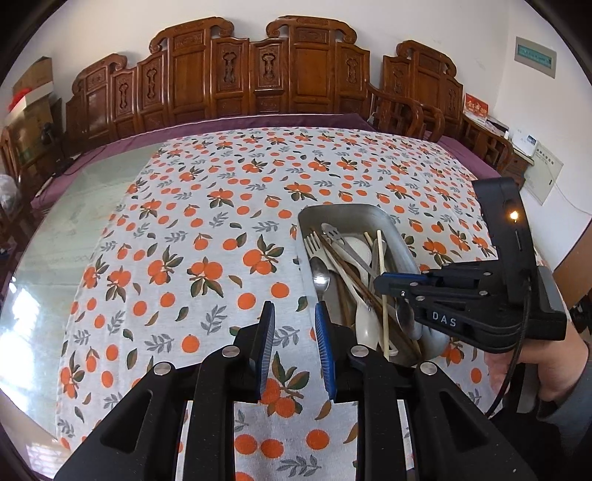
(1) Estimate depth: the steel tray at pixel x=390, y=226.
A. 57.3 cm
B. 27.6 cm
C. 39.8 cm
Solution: B
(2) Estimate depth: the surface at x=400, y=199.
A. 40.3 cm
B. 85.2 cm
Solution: A
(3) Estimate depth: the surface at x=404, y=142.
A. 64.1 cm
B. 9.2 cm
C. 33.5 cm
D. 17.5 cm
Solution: A
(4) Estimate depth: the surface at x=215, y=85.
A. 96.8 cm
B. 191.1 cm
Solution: A
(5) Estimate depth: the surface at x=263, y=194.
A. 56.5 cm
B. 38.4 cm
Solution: B
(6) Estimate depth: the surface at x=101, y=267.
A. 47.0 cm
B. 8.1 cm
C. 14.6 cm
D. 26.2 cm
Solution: D
